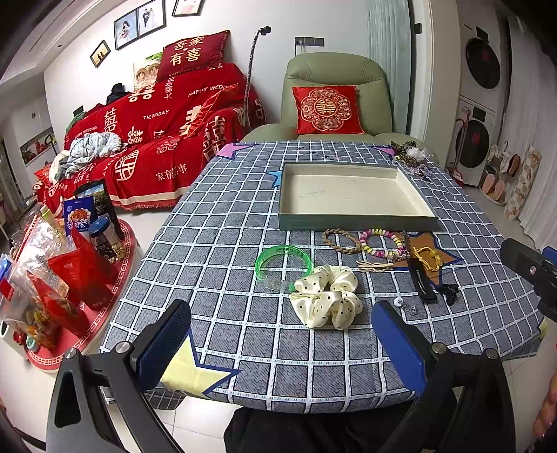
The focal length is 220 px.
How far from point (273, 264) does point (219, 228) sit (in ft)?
0.427

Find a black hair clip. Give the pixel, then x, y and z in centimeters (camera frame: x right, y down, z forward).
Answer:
(422, 282), at (20.2, 7.5, 24.9)

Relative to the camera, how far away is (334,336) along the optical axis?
0.211 meters

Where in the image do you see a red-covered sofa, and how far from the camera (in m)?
(159, 139), 1.385 m

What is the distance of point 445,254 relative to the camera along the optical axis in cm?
28.6

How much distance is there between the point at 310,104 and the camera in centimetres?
116.6

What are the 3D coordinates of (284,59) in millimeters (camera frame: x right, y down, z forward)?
(52, -1457, 1473)

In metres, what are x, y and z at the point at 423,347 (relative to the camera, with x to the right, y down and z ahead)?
(0.056, 0.045, 0.060)

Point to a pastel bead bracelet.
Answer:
(381,243)

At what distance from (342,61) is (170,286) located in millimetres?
1641

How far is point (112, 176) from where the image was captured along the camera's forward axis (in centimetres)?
121.2

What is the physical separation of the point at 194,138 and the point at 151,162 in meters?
0.331

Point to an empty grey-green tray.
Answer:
[355,224]

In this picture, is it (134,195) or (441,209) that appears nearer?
(441,209)

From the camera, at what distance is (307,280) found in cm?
23.8

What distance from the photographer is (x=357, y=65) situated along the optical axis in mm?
1140

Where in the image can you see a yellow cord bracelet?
(430, 259)

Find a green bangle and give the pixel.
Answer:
[283,261]

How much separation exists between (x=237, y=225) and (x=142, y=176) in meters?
1.255

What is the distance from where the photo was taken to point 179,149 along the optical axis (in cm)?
116.6

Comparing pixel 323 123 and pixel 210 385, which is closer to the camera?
pixel 210 385

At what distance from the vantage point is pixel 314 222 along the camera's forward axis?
337 millimetres

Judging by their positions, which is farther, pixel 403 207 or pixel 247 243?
pixel 403 207
